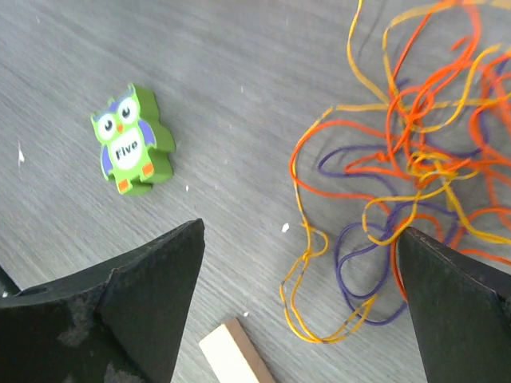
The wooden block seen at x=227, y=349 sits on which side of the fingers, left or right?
To line up with the wooden block seen at x=227, y=349, the gripper must shift left.
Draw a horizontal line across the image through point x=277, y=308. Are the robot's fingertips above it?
Yes.
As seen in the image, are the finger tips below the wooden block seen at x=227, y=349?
No.
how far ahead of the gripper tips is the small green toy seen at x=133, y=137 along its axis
The fingertips would draw level with the small green toy seen at x=133, y=137 after a forward move of 0.099 meters.
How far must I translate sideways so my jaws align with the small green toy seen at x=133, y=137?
In the left-right direction, the small green toy seen at x=133, y=137 is displaced from the claw by 0.117 meters to the left.
